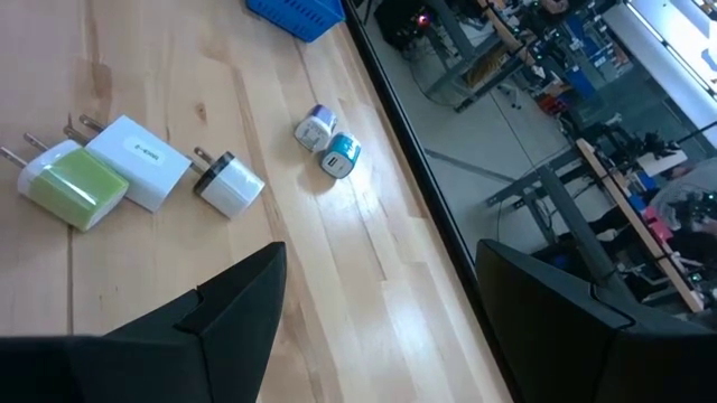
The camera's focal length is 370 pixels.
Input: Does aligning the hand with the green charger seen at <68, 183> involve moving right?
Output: nope
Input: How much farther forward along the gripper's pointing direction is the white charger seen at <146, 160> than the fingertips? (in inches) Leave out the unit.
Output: 4.2
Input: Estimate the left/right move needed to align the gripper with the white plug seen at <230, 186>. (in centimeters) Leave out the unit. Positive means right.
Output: -9.2
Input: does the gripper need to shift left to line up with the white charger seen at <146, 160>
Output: yep
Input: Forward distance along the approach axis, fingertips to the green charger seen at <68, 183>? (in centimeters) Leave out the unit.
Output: 6.5
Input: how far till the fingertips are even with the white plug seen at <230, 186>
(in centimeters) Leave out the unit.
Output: 12.6
